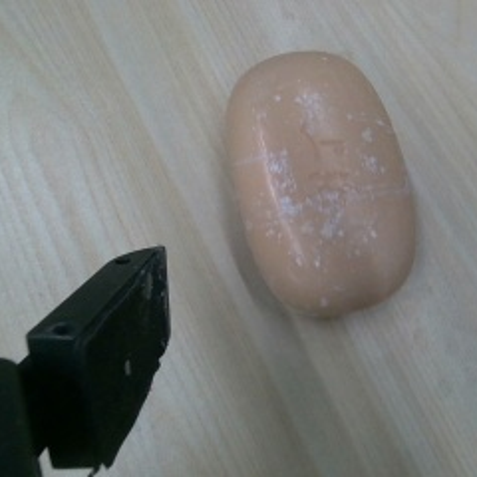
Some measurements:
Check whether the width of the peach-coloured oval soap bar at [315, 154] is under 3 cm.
nope
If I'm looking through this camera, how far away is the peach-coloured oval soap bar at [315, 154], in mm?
~138 mm
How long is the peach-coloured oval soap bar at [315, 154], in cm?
~8.9 cm
